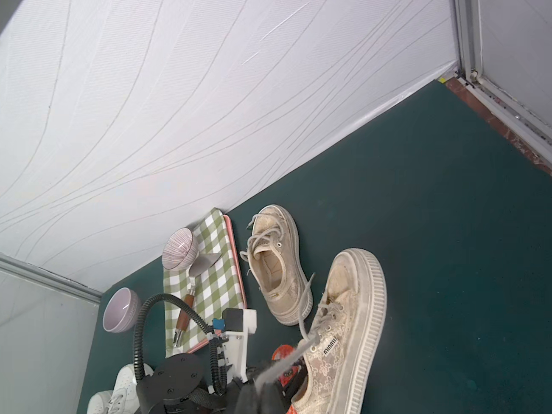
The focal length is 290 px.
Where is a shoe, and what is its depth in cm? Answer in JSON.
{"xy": [272, 252], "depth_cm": 51.4}
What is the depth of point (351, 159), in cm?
60.7
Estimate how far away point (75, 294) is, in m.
0.90
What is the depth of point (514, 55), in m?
0.42
